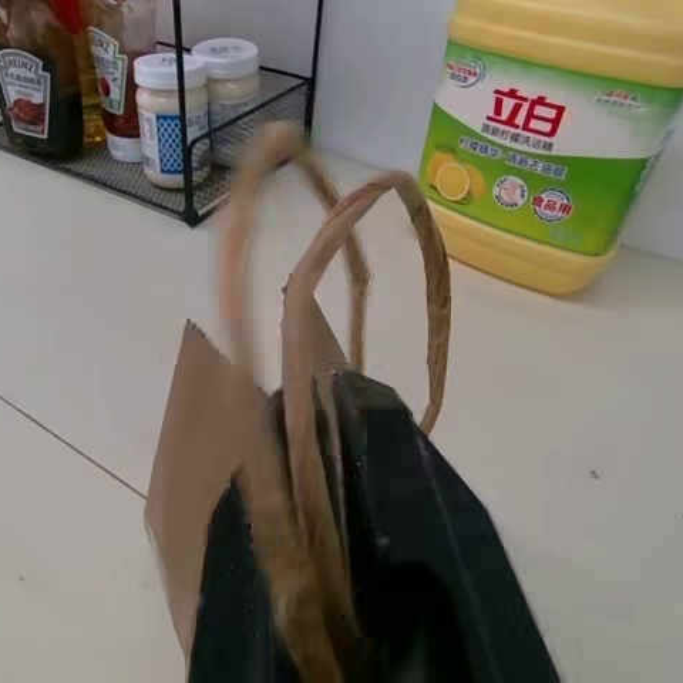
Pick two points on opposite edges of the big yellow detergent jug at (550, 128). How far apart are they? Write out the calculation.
Real size ≈ 13.3 cm
Opposite edges: (434, 105), (660, 151)
Size in pixels = √((660 - 434)² + (151 - 105)²) = 231 px
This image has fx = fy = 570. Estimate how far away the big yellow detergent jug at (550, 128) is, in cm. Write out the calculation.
Distance = focal length · real size / size in pixels = 570 · 13.3 / 231 = 32.8 cm
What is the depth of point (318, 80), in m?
0.51
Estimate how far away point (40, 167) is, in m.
0.50
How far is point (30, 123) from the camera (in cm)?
48.7
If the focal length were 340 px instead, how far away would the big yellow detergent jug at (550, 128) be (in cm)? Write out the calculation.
Distance = focal length · real size / size in pixels = 340 · 13.3 / 231 = 19.6 cm
